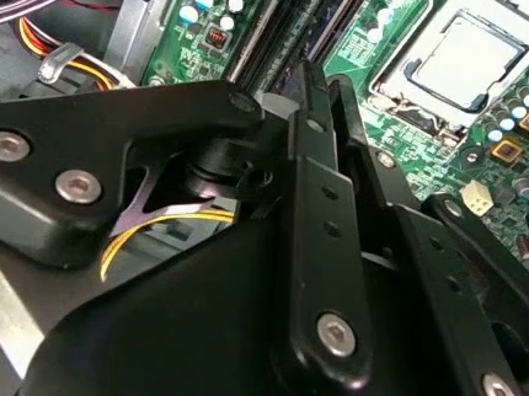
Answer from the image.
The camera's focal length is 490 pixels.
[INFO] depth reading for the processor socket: 8 inches
